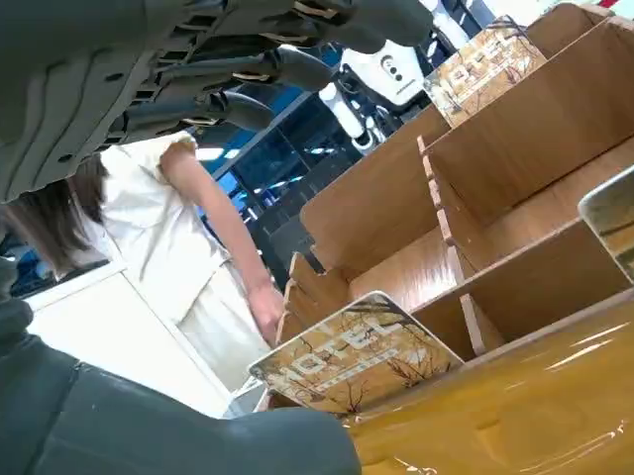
### how far apart pixel (409,183) and pixel (417,134)
Give it in centimeters.
approximately 3 cm

### Estimate how far pixel (344,196) lies from pixel (519,77) in the physical scene. Give it in centimeters.
approximately 10 cm

### the depth at pixel (359,239) (centimeters)?
approximately 26 cm

### Could you estimate how far pixel (519,77) is from the camera (centimeters)?
approximately 19 cm

### Checking: how far is pixel (536,177) from my camera right now (centimeters)?
approximately 20 cm

### Tell me the distance between pixel (359,239) and pixel (445,123). Give it in centimeters.
approximately 8 cm

### So how far away from us is pixel (417,134) in this picture (centimeters)?
approximately 22 cm

